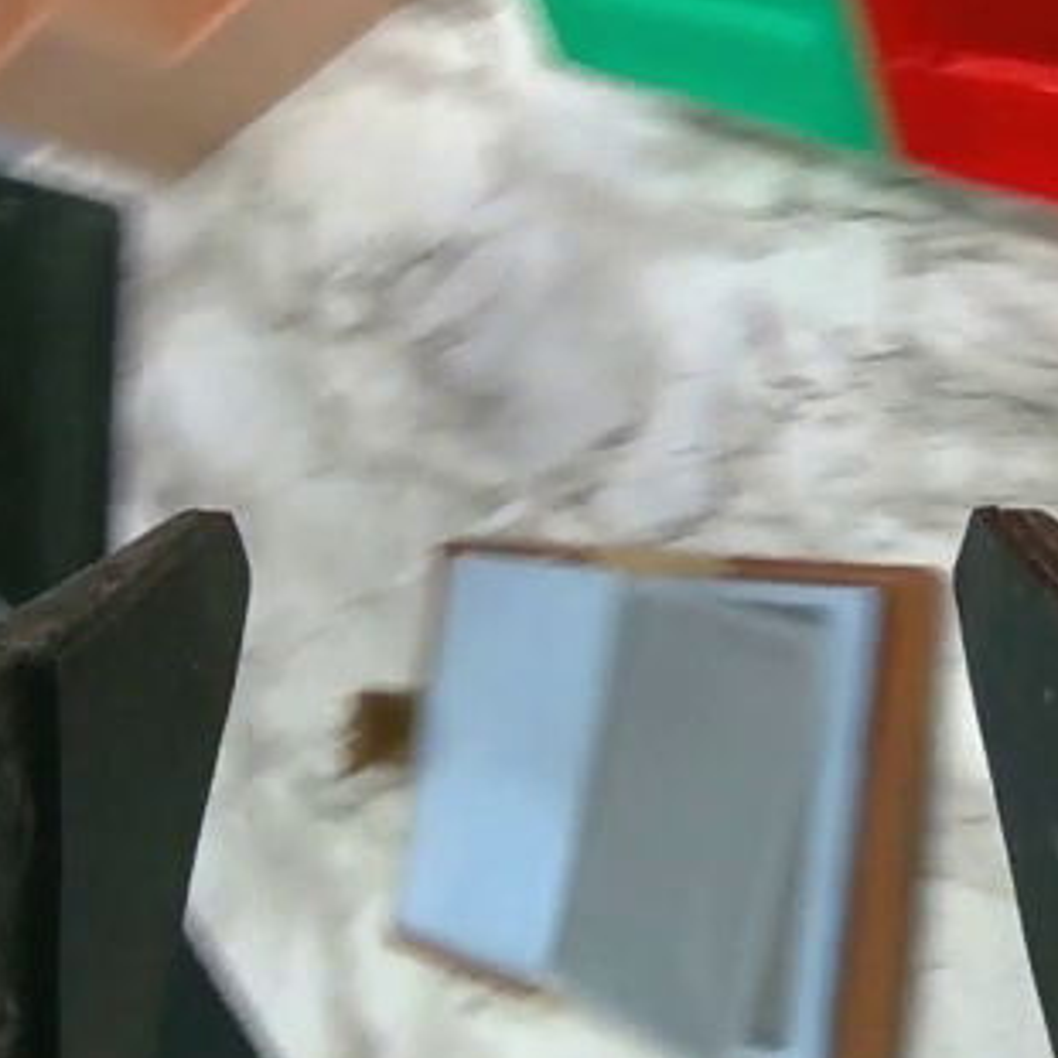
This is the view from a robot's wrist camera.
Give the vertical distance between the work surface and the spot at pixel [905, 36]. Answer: It's 0.055 m up.
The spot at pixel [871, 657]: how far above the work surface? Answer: It's 0.000 m up.
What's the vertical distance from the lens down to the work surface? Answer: The camera is at 0.243 m.
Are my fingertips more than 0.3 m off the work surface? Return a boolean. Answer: false
